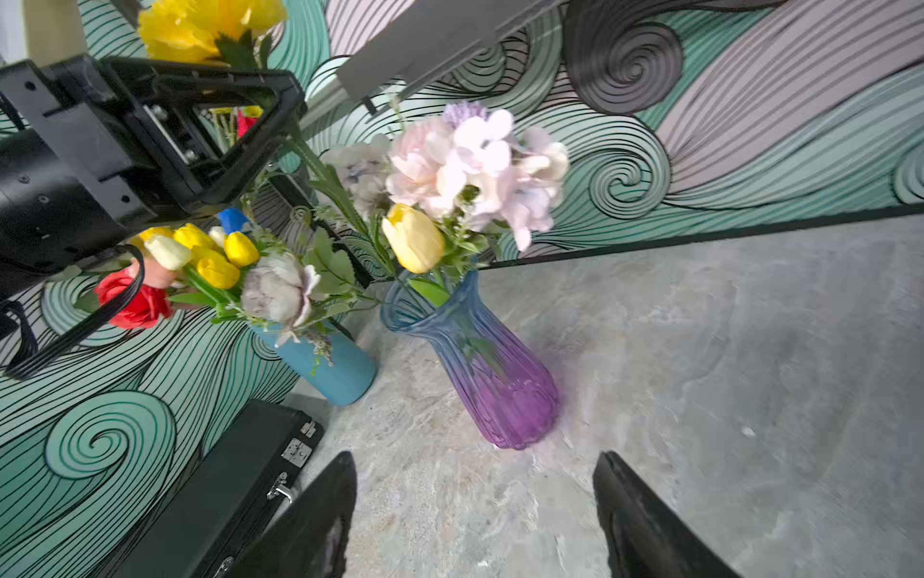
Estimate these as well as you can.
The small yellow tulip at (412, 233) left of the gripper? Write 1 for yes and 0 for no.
1
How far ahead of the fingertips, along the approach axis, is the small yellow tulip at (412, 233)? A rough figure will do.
13 cm
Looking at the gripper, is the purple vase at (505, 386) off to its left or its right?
Right
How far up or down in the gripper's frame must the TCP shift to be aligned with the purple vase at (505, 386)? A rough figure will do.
15 cm down
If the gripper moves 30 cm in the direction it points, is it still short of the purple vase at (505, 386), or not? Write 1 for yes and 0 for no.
0
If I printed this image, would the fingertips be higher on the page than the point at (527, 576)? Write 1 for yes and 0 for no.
1
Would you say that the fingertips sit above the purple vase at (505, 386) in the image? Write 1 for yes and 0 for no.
0
